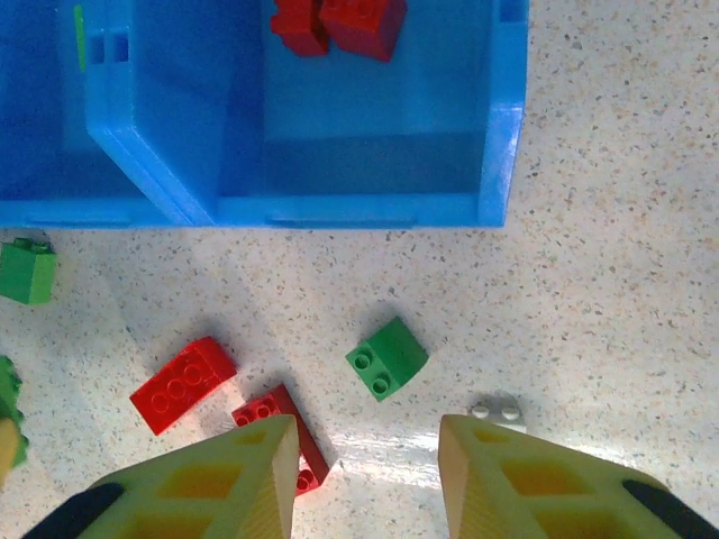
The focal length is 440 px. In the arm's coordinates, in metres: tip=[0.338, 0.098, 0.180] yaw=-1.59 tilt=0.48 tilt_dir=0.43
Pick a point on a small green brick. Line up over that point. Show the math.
Small green brick: pixel (388, 358)
Where the gripper would land: (429, 323)
Gap right in the image ≈ -0.021 m
Gap up in the image ≈ -0.016 m
Image right, in the arm's axes = (cos(yaw), sin(yaw)) = (cos(-1.59), sin(-1.59)) = (-0.019, -1.000)
Image up, in the arm's axes = (-sin(yaw), cos(yaw)) = (1.000, -0.019)
Move = gap right × image right + gap up × image up = -0.021 × (-0.019, -1.000) + (-0.016) × (1.000, -0.019) = (-0.016, 0.021) m
Goal = tip + move = (0.338, 0.098) + (-0.016, 0.021) = (0.322, 0.119) m
Length of the move = √((-0.016)² + 0.021²) = 0.026 m
Lined up before the move (within 0.02 m)? 0.026 ≥ 0.02, so no
